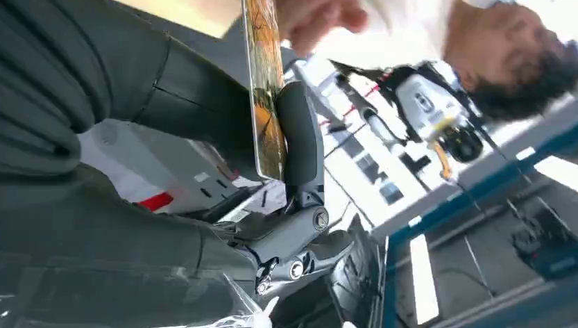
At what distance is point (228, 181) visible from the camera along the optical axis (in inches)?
46.56

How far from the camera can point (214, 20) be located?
602 millimetres

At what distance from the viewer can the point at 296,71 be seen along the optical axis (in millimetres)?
3568

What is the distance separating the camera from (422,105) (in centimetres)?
168.0

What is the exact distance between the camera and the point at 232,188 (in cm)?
117.1

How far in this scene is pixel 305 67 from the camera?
3746 mm
